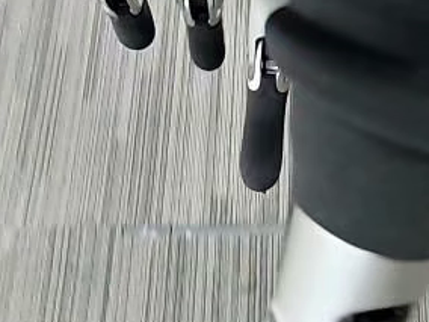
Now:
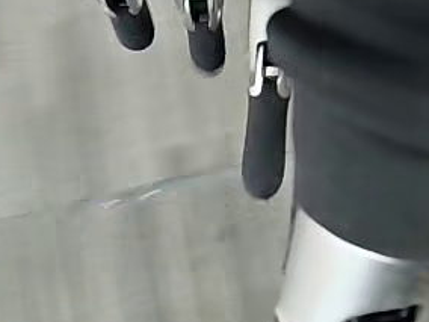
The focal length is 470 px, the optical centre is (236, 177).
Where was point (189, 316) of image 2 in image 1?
out of view
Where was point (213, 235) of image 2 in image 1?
[240, 284]
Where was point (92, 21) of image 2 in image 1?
[184, 74]
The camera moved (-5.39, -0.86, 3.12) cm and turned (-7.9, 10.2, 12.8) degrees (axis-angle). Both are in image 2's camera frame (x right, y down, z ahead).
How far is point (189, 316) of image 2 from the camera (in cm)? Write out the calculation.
Match in image 1: out of view, so can't triangulate
Depth ≈ 57.6 cm
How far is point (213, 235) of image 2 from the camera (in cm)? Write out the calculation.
Match in image 1: (240, 284)
Lens distortion: small
Corrected for the turn = (240, 284) rotated by (7.9, -10.2, -12.8) degrees = (173, 224)
Parallax in x = 173 - 213 = -40 px
Pixels from centre = 173 - 236 = -63 px
Depth = (focal length × move right - pixels from centre × move ahead) / parallax = (470 × (-5.39) - (-63) × 3.12) / (-40) = (-2533.3 - (-196.56)) / (-40) = -2336.74 / (-40) = 58.4 cm
